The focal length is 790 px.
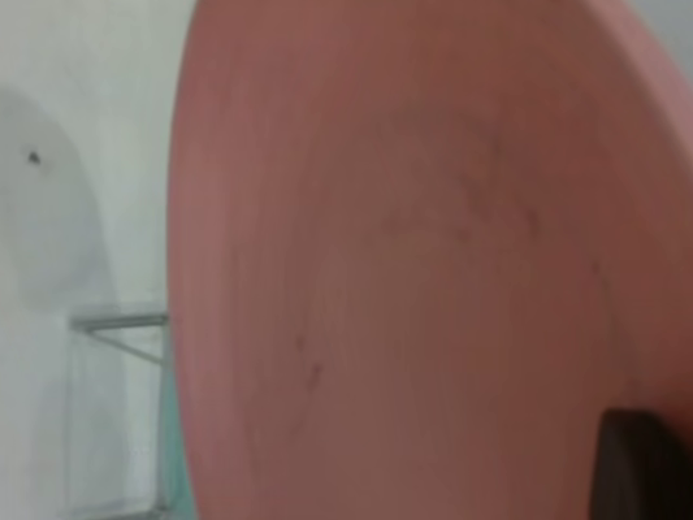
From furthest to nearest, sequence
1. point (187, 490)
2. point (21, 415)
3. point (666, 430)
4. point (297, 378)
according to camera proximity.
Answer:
1. point (187, 490)
2. point (21, 415)
3. point (297, 378)
4. point (666, 430)

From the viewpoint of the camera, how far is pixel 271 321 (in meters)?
0.24

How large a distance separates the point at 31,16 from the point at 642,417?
297 millimetres

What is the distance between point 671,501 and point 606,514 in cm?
2.0

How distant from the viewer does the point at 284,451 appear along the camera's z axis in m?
0.24

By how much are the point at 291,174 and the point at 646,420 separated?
13.2 centimetres

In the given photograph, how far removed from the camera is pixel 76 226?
335 millimetres

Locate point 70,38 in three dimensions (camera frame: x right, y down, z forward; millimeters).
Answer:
(-115, -92, 336)

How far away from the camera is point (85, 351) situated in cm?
33.6

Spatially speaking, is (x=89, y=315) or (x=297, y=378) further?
(x=89, y=315)

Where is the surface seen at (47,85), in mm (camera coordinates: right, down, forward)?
(-122, -71, 330)

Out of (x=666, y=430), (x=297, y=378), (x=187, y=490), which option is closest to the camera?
(x=666, y=430)

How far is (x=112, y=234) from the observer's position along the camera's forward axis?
0.34 metres

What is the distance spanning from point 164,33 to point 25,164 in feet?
0.29

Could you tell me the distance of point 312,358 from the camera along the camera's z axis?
0.759 ft

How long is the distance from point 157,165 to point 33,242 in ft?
0.21

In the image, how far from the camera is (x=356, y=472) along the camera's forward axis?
0.22 metres

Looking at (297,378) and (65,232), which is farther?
(65,232)

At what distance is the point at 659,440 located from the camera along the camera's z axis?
4.37 inches

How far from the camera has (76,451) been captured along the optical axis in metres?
0.33

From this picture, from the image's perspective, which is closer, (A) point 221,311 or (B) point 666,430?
(B) point 666,430

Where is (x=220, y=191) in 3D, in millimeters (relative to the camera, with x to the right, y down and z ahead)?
(-39, -21, 244)
